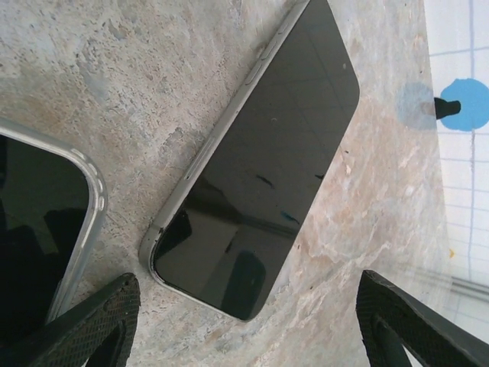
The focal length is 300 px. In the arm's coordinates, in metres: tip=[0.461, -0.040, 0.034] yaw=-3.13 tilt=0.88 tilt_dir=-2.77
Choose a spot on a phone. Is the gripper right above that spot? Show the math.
Phone: pixel (218, 242)
Spot straight below the gripper: (203, 267)
Error right in the image ≈ 0.007 m
Error up in the image ≈ 0.008 m
Image right, in the arm's axes = (cos(yaw), sin(yaw)) = (cos(-3.13), sin(-3.13)) = (-1.000, -0.012)
Image up, in the arm's axes = (-sin(yaw), cos(yaw)) = (0.012, -1.000)
Move = error right × image right + error up × image up = 0.007 × (-1.000, -0.012) + 0.008 × (0.012, -1.000) = (-0.007, -0.008) m
Target = tip + move = (0.461, -0.040) + (-0.007, -0.008) = (0.454, -0.048) m
Length of the move = √((-0.007)² + (-0.008)²) = 0.011 m
Lined up (within 0.02 m)? 0.011 < 0.02, so yes
